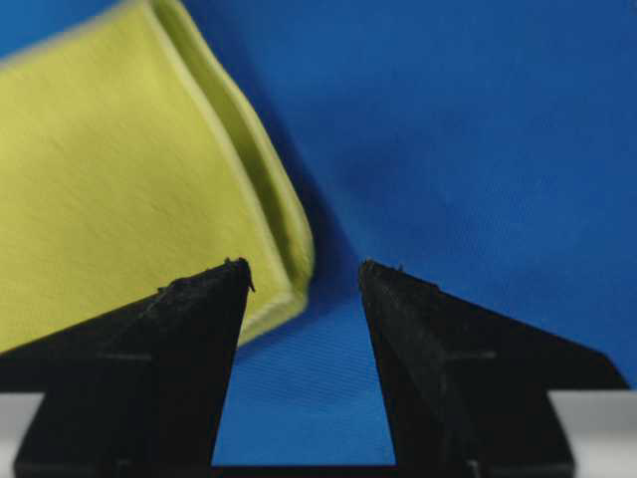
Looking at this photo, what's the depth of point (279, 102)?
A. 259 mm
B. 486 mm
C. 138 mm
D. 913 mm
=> A
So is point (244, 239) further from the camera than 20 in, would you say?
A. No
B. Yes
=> A
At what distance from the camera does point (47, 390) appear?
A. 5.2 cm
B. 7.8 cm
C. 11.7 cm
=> B
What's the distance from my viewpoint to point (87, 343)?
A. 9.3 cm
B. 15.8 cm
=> A
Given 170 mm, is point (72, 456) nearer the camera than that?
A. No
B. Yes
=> B
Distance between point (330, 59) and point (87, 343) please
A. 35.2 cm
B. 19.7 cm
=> B
